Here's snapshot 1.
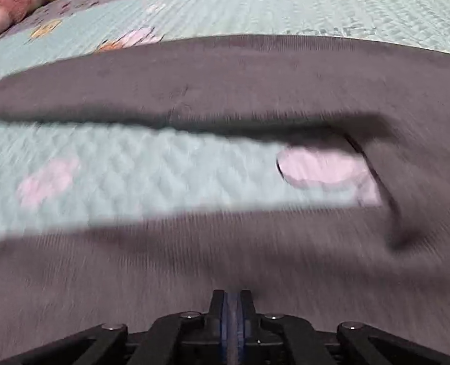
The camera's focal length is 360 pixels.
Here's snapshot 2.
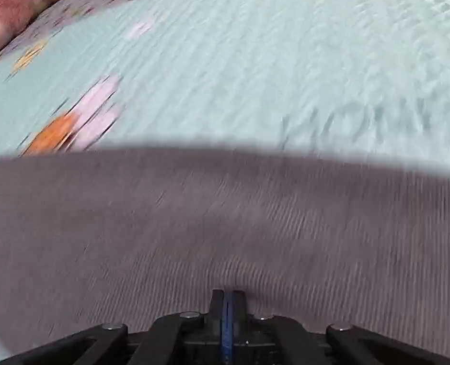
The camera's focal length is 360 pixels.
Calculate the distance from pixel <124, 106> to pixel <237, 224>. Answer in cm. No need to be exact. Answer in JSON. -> {"estimate_cm": 19}
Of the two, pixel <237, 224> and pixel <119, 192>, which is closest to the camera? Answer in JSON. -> {"estimate": "pixel <237, 224>"}
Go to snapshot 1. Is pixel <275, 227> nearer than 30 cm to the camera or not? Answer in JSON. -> {"estimate": true}
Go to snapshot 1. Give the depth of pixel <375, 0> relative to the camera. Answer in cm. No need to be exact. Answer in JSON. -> {"estimate_cm": 47}
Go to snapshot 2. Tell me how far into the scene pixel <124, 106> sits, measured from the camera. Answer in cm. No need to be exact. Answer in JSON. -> {"estimate_cm": 30}
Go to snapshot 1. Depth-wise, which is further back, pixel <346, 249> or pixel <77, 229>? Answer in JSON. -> {"estimate": "pixel <77, 229>"}
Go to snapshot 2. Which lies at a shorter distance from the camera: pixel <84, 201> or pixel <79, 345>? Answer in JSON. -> {"estimate": "pixel <79, 345>"}
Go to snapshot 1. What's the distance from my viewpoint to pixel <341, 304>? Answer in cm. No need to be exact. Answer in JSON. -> {"estimate_cm": 13}
